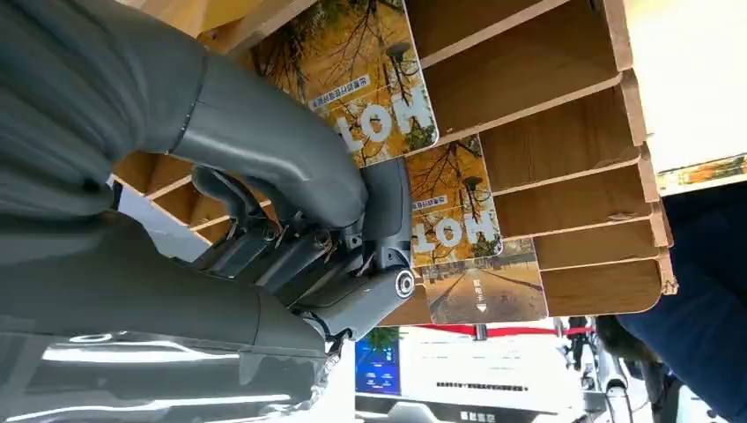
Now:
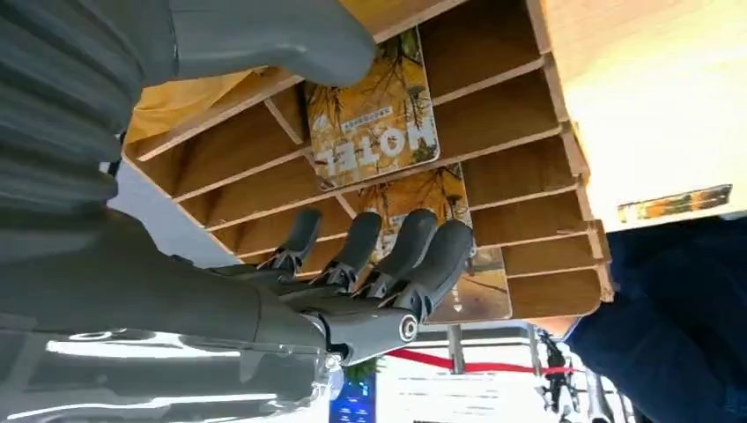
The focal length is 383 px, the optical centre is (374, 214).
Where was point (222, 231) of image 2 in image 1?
[205, 228]
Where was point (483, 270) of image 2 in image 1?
[510, 263]
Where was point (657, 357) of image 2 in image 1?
[697, 326]
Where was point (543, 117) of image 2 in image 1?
[594, 66]
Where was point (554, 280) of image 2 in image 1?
[598, 270]
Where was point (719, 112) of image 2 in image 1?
out of view
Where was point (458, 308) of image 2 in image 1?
[482, 308]
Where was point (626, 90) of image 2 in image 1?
[684, 26]
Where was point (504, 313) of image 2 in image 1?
[539, 314]
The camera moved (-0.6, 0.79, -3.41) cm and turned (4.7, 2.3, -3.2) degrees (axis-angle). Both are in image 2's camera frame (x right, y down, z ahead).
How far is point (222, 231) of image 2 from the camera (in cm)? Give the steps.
Match in image 1: (205, 228)
Lens distortion: small
Without the rotation = (205, 228) rotated by (-4.7, -2.3, 3.2) degrees = (184, 250)
Shift in x = 184 - 222 = -38 px
Pixels from centre = 184 - 374 = -190 px
Depth = (focal length · move right - pixels from centre · move ahead) / shift = (383 · (-0.6) - (-190) · (-3.41)) / (-38) = (-229.8 - 647.9) / (-38) = -877.7 / (-38) = 23.1 cm
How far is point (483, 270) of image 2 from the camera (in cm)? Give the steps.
Match in image 1: (510, 263)
Lens distortion: small
Without the rotation = (510, 263) rotated by (-4.7, -2.3, 3.2) degrees = (491, 302)
Shift in y = 302 - 270 = 32 px
Pixels from centre = 302 - 214 = 88 px
Depth = (focal length · move down - pixels from centre · move ahead) / shift = (383 · 0.79 - 88 · (-3.41)) / 32 = (302.57 - (-300.08)) / 32 = 602.65 / 32 = 18.8 cm
